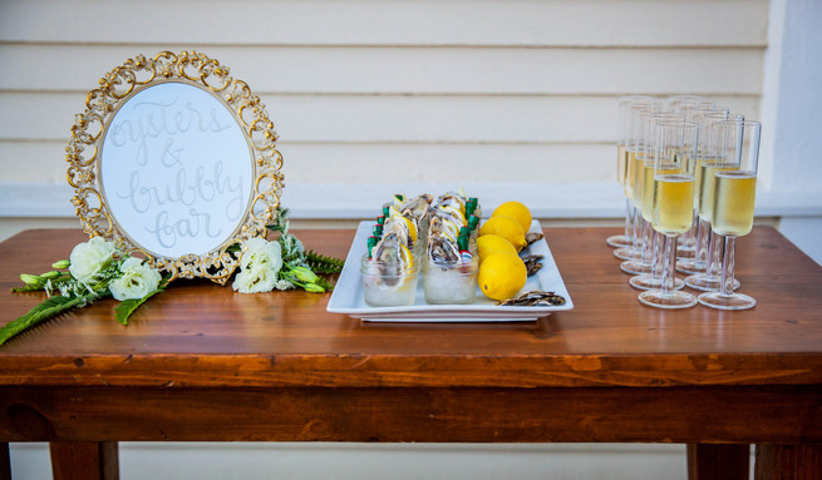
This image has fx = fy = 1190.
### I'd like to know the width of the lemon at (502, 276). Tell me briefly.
roughly 0.2ft

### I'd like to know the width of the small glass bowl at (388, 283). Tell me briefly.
roughly 0.2ft

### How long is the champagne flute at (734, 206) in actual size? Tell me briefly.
Best guess, 0.7ft.

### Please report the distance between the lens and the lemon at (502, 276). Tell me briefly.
Roughly 4.2ft.

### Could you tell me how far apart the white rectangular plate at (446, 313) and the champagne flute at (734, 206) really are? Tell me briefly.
Approximately 1.1ft.

